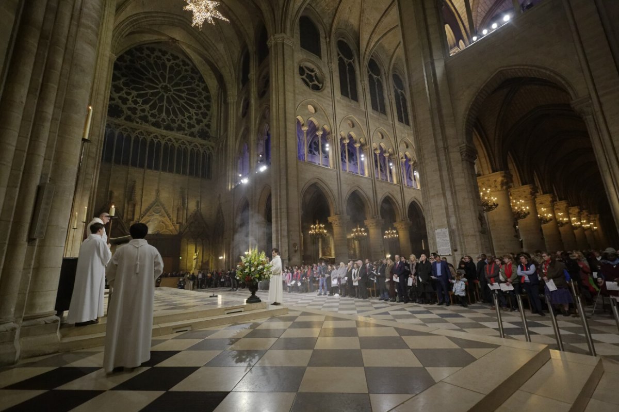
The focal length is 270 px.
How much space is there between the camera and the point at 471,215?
899 centimetres

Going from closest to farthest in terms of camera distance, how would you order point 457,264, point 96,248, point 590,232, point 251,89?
point 96,248 < point 457,264 < point 251,89 < point 590,232

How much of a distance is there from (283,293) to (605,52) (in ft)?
44.6

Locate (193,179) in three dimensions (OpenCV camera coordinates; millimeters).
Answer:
(-9966, -2308, 23344)

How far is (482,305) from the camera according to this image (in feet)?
23.5

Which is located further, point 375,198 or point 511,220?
point 375,198

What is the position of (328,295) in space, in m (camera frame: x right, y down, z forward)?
(0.80, 3.79, 11.47)

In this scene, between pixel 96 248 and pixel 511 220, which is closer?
pixel 96 248

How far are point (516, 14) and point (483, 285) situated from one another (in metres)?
8.83

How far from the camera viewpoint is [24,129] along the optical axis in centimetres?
327

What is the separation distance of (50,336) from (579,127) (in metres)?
22.4

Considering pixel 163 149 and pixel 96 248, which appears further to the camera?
pixel 163 149

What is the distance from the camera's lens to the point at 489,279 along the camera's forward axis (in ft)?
21.6

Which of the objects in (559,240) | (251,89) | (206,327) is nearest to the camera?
(206,327)

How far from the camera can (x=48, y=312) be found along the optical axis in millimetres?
3334

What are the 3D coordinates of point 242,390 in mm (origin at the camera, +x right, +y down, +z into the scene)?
(-502, 1376, 2021)

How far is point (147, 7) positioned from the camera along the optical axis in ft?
63.0

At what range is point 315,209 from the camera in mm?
23156

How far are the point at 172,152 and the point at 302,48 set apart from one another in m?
13.5

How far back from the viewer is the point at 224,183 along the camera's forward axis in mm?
22375

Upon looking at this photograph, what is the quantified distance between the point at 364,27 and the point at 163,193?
2101 cm

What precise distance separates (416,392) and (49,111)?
5.06 metres

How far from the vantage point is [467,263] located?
7676 mm
